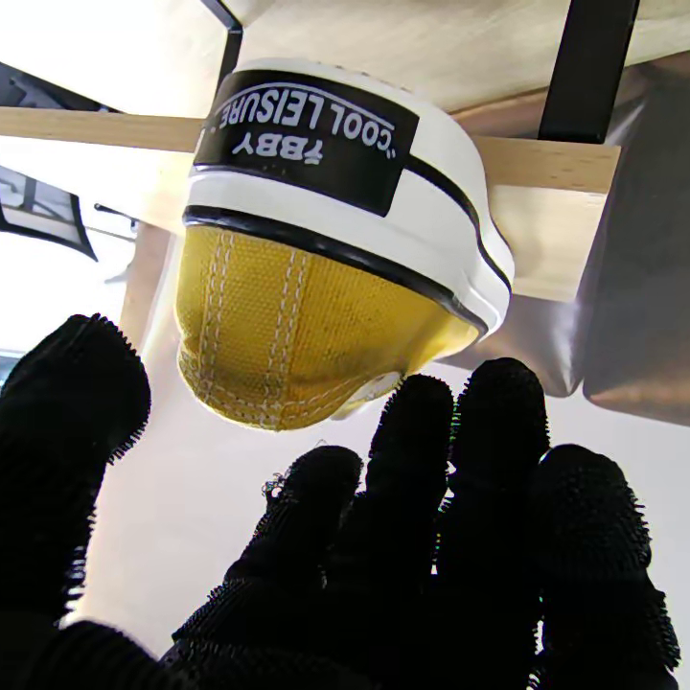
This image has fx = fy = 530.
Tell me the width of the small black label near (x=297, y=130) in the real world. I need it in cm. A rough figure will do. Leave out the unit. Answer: 2
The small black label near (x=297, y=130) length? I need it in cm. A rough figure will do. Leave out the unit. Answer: 4
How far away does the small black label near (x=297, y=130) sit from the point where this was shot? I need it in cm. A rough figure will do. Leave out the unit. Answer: 9
